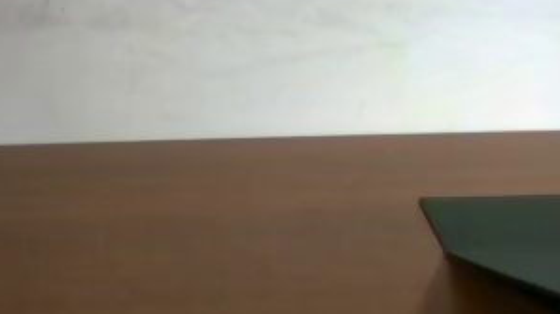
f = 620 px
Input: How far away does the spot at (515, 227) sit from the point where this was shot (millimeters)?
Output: Maybe 488 mm.
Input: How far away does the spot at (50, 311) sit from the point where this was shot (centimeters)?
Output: Estimated at 39.8 cm.
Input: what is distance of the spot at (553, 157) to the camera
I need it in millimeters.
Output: Looks like 614 mm.
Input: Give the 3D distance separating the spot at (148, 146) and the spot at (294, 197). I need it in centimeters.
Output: Best guess: 18.4 cm.
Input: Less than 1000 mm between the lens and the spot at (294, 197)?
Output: Yes.
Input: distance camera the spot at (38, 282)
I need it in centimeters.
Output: It's roughly 42.7 cm from the lens.
